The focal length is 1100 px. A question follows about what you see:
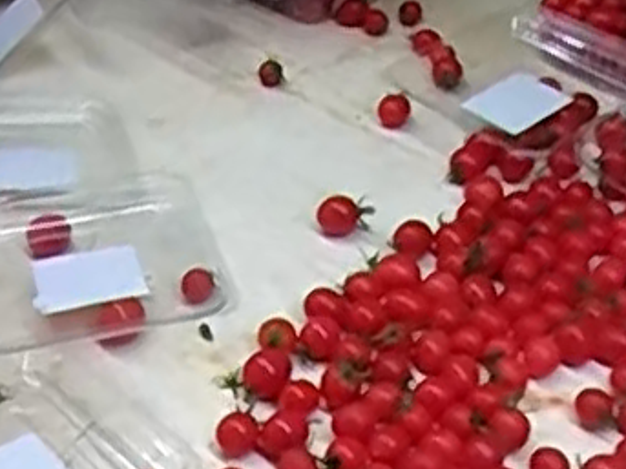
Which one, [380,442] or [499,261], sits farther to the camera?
[499,261]

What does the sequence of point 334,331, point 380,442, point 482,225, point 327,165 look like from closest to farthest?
1. point 380,442
2. point 334,331
3. point 482,225
4. point 327,165

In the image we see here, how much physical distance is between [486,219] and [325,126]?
19.1 centimetres

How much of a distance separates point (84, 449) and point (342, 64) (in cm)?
46.2

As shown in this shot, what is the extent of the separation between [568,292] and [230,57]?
0.392 metres

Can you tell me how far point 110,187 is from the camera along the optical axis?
0.815m

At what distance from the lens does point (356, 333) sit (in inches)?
28.61

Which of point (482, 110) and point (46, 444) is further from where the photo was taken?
point (482, 110)

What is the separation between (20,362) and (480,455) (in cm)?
29.0

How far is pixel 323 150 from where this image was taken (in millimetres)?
921

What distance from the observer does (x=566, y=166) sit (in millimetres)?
867

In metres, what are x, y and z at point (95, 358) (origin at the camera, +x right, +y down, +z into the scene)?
(-0.144, 0.083, 0.724)

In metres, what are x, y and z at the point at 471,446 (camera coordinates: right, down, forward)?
(0.092, 0.124, 0.667)

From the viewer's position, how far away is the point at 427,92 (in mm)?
953

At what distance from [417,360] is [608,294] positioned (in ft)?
0.472

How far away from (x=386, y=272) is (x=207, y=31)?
37.0cm

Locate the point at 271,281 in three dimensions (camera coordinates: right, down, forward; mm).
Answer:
(-30, 33, 775)

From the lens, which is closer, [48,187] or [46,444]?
[46,444]

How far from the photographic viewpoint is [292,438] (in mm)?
659

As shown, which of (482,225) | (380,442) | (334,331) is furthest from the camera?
(482,225)

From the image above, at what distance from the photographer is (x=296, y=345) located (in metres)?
0.724

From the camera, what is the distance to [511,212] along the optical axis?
0.818m

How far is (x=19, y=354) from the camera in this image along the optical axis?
694 millimetres
